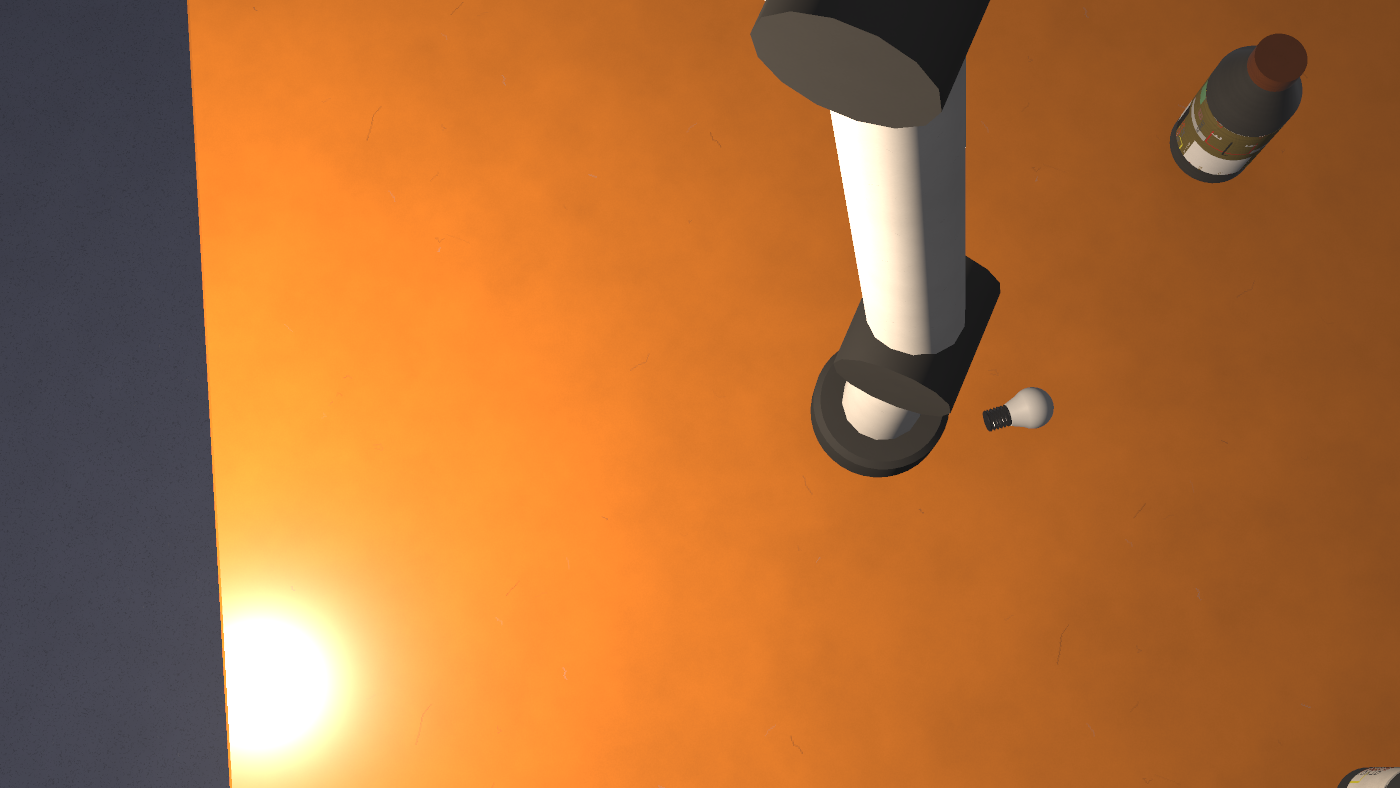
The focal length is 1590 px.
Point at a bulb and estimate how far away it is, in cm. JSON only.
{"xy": [1021, 411], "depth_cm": 97.0}
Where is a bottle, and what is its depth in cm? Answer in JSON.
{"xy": [1239, 109], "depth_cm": 93.3}
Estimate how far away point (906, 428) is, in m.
0.938
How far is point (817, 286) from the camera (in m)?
1.012
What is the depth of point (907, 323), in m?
0.722
